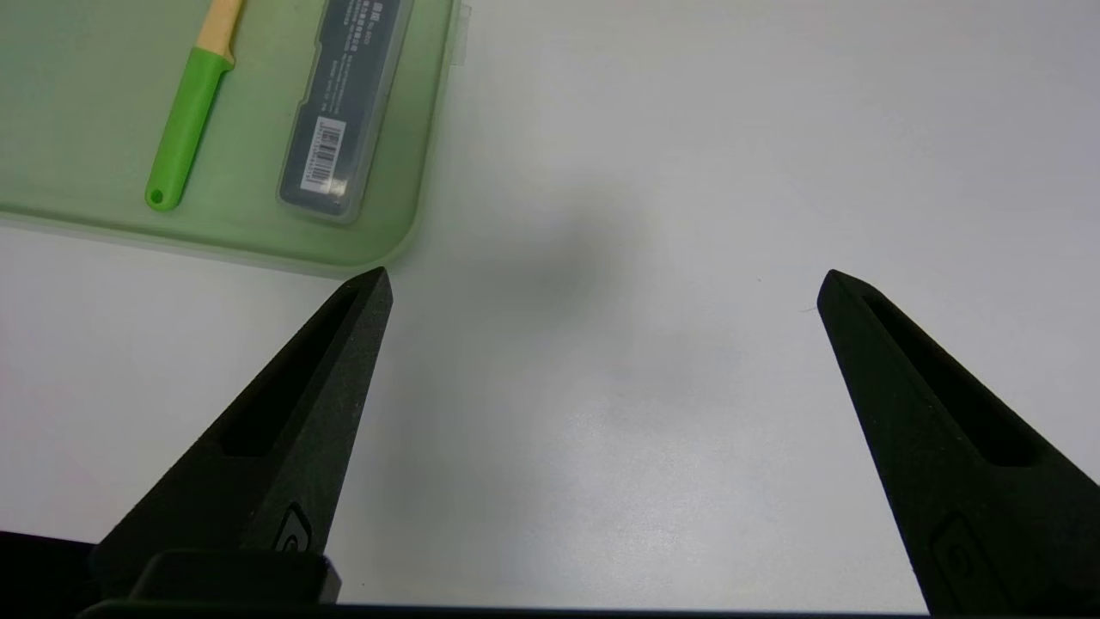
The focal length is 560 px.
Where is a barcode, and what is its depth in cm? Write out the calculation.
Position in the image: (330, 127)
Edges: (315, 190), (330, 118)
Span in pixels = √((330 - 315)² + (190 - 118)²) = 74 px
Actual span ≈ 3.4 cm
Distance from the camera = focal length · actual span / span in pixels = 560 · 3.4 / 74 = 25.7 cm
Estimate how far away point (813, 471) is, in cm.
26.8
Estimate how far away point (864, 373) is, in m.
0.100
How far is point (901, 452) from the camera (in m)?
0.087
